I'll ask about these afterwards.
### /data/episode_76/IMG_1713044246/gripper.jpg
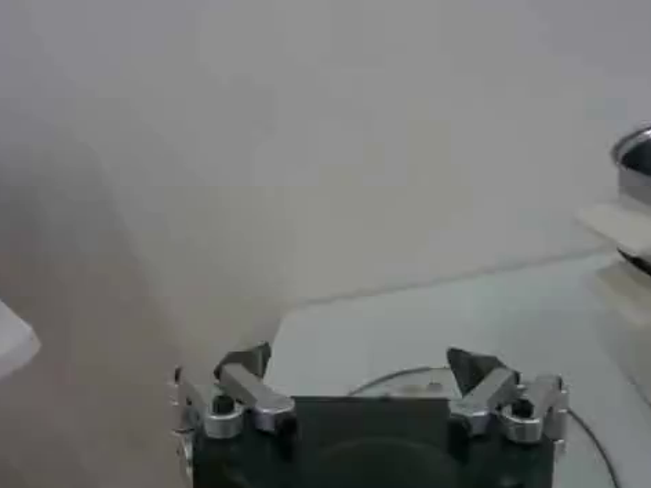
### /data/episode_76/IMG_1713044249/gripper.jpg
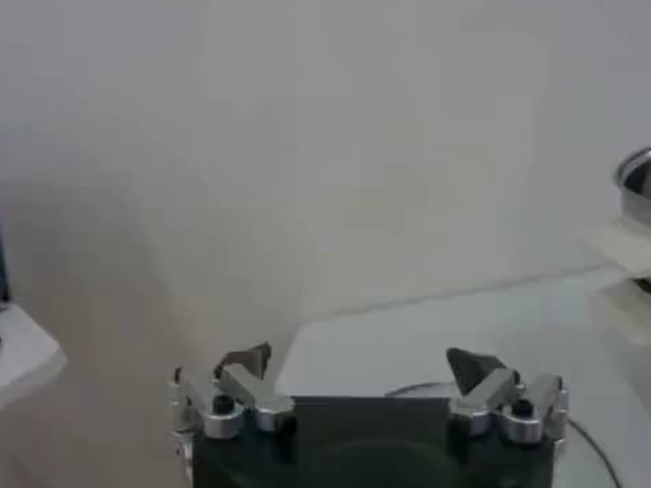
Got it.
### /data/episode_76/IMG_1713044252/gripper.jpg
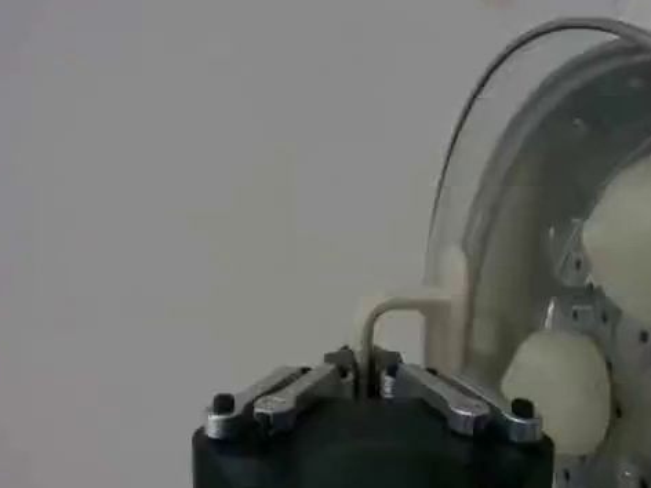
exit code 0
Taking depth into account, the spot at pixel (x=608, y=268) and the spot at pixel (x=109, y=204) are 481 millimeters apart.
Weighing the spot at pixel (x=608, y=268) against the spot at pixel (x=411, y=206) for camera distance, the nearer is the spot at pixel (x=608, y=268).
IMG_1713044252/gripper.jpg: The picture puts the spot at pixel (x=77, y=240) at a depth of 507 millimeters.
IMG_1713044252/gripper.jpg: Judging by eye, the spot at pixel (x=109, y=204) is 506 millimeters from the camera.
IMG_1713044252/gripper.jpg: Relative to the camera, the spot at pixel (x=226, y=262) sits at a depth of 510 millimeters.
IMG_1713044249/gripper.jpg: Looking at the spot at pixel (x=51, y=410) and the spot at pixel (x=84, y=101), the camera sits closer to the spot at pixel (x=84, y=101).
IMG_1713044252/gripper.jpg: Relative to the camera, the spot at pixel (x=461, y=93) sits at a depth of 498 millimeters.
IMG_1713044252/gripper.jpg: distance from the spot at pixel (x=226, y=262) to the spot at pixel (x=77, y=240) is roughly 166 millimeters
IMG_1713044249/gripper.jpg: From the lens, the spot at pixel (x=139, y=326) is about 860 millimeters away.
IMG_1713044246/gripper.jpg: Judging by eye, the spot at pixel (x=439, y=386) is 480 millimeters from the camera.
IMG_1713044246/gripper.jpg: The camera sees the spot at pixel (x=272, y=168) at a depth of 686 millimeters.
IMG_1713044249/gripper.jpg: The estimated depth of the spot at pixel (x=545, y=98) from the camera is 593 millimeters.
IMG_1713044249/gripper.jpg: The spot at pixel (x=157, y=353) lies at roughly 875 millimeters from the camera.
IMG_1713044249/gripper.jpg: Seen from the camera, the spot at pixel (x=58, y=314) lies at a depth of 888 millimeters.
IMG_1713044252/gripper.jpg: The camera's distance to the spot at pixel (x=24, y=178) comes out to 505 millimeters.
